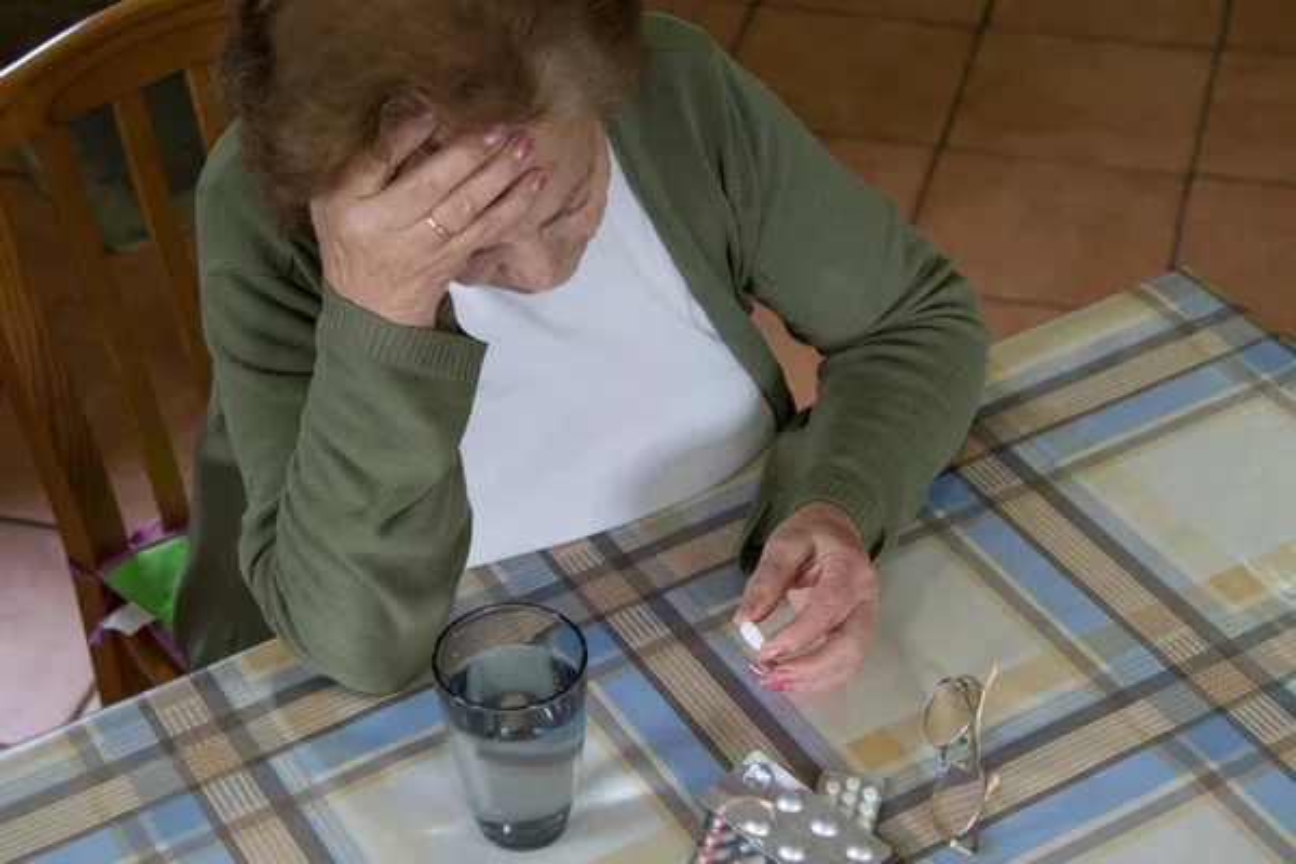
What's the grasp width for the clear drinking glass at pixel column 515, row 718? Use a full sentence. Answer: The true width of the clear drinking glass at pixel column 515, row 718 is 0.07m.
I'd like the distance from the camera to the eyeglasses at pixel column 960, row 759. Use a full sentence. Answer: In camera coordinates, the eyeglasses at pixel column 960, row 759 has a depth of 1.37m.
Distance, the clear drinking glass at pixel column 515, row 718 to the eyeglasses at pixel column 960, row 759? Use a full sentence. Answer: Between the clear drinking glass at pixel column 515, row 718 and the eyeglasses at pixel column 960, row 759, the distance is 0.25m.
